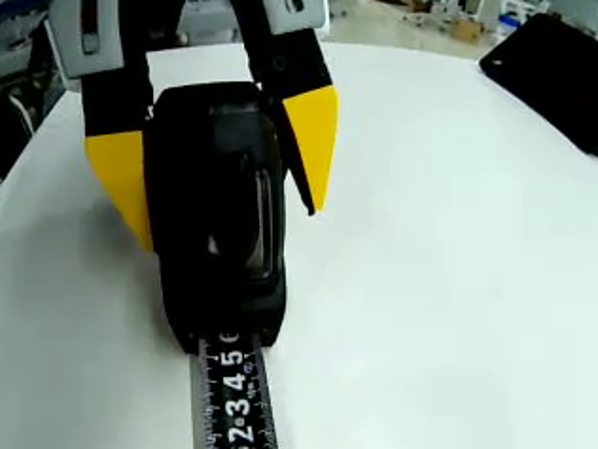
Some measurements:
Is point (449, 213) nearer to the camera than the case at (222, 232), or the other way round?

case at (222, 232)

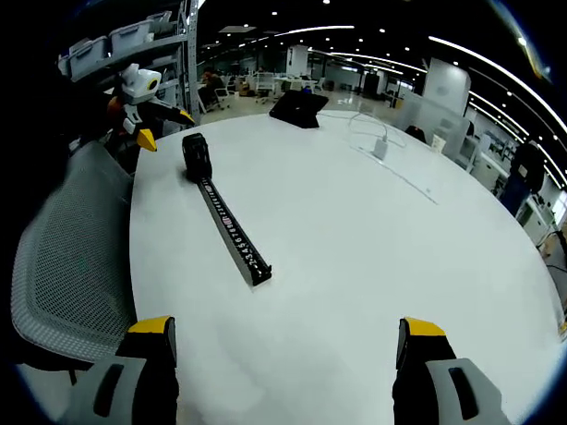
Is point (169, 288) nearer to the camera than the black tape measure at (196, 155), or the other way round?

point (169, 288)

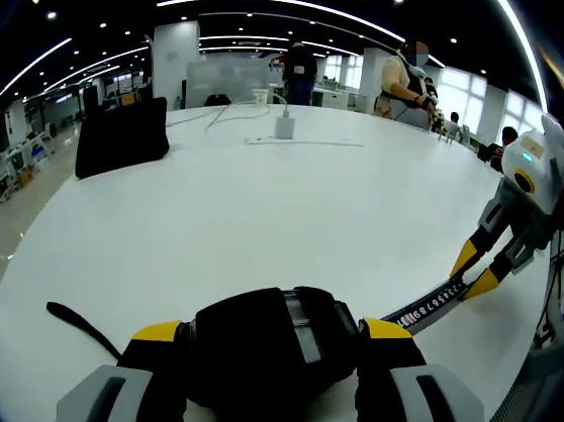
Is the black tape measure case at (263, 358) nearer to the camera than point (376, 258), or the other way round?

black tape measure case at (263, 358)

